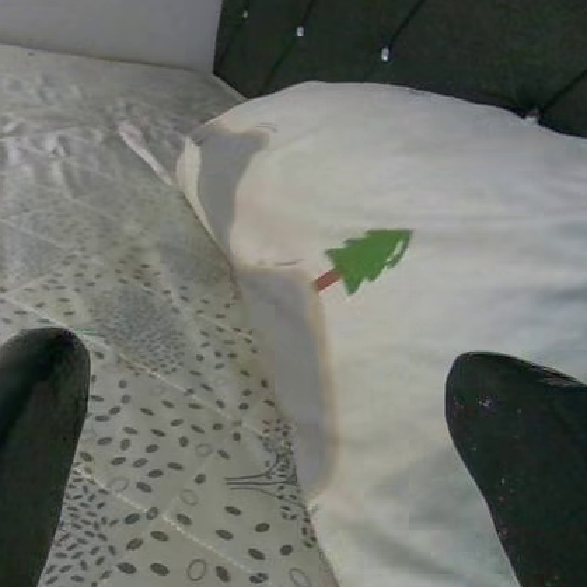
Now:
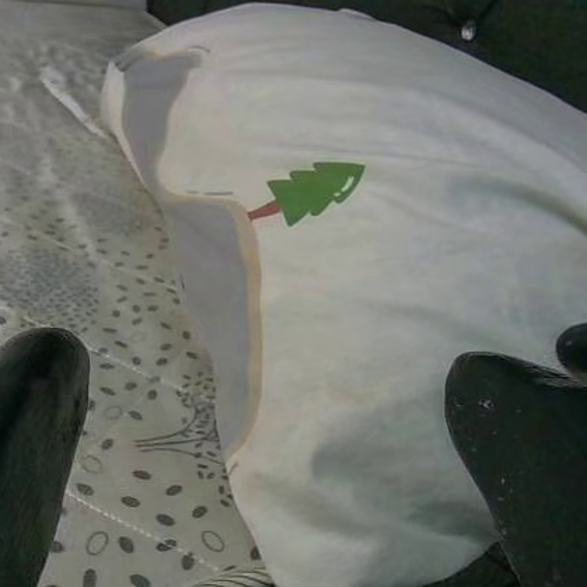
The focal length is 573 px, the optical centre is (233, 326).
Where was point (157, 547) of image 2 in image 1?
[250, 578]
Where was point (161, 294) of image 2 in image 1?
[239, 343]
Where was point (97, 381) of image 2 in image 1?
[187, 419]
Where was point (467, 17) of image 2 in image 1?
[531, 105]
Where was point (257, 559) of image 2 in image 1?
out of view
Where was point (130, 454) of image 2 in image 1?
[222, 490]
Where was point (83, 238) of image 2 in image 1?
[167, 285]
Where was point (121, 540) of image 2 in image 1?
[217, 569]
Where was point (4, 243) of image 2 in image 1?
[98, 284]
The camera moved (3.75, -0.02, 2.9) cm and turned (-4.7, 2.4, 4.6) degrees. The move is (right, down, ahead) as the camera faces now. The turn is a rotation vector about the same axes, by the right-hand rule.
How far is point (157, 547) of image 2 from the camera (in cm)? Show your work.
Match in image 1: (250, 578)
Lens distortion: small
Corrected for the turn = (250, 578) rotated by (4.7, -2.4, -4.6) degrees = (243, 522)
Shift in x = 243 − 157 = 86 px
Pixels from centre = 243 − 233 = 10 px
Depth = (focal length × move right − pixels from centre × move ahead) / shift = (573 × 3.75 − 10 × 2.9) / 86 = (2148.75 − 29) / 86 = 2119.75 / 86 = 24.6 cm
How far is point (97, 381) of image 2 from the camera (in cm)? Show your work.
Match in image 1: (187, 419)
Lens distortion: small
Corrected for the turn = (187, 419) rotated by (4.7, -2.4, -4.6) degrees = (169, 376)
Shift in x = 169 − 97 = 72 px
Pixels from centre = 169 − 233 = -64 px
Depth = (focal length × move right − pixels from centre × move ahead) / shift = (573 × 3.75 − (-64) × 2.9) / 72 = (2148.75 − (-185.6)) / 72 = 2334.35 / 72 = 32.4 cm
